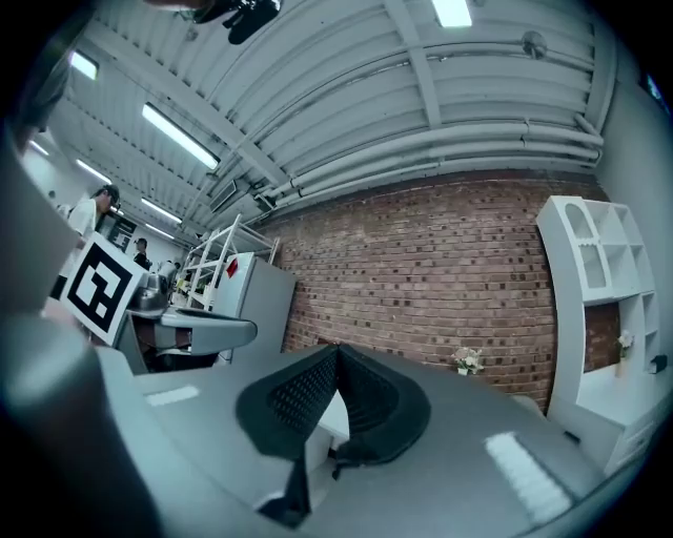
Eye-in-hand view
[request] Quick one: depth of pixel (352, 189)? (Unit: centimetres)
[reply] 173 centimetres.
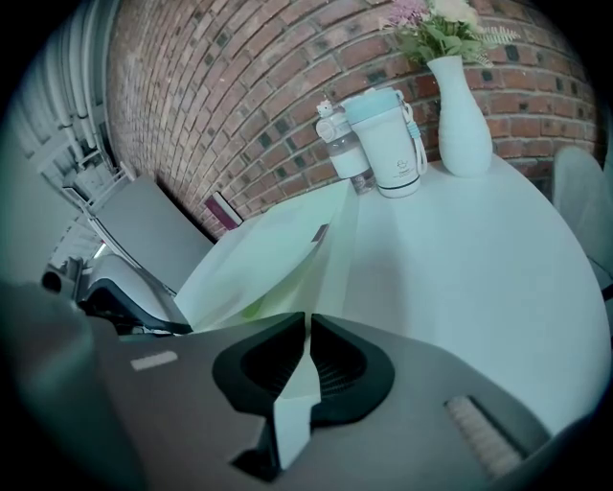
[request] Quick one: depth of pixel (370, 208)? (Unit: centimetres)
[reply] 25 centimetres.
